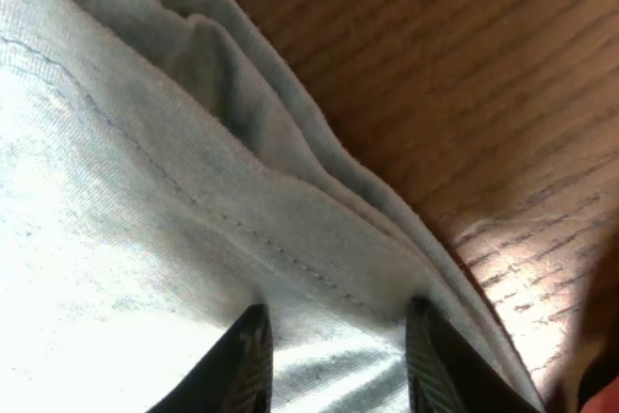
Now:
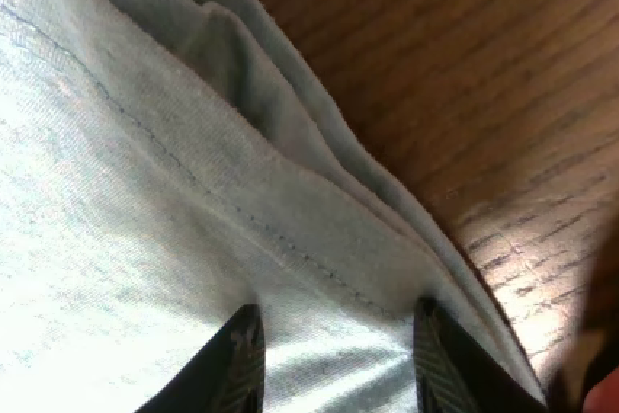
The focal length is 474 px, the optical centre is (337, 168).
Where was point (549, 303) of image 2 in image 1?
[547, 320]
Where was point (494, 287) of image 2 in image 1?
[493, 303]
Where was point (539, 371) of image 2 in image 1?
[539, 385]
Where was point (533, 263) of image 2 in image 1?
[530, 281]
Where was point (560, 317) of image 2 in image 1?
[557, 334]
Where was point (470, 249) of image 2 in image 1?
[467, 264]
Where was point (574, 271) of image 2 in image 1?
[570, 288]
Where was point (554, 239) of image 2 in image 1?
[550, 257]
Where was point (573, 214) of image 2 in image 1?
[568, 233]
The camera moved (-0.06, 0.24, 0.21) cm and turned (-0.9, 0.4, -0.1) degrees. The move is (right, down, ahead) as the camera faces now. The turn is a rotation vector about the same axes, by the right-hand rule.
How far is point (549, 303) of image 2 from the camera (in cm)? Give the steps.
In image 1: (547, 320)
Lens distortion: small
Without the rotation = (547, 320) rotated by (0.9, -0.4, 0.1) degrees = (542, 312)
Disparity in y = 312 - 303 = 9 px, too small to triangulate
Depth ~ 9.4 cm
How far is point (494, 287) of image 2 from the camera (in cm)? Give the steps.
In image 1: (493, 303)
Lens distortion: small
Without the rotation = (493, 303) rotated by (0.9, -0.4, 0.1) degrees = (488, 295)
Disparity in y = 295 - 287 = 8 px, too small to triangulate
Depth ~ 9.4 cm
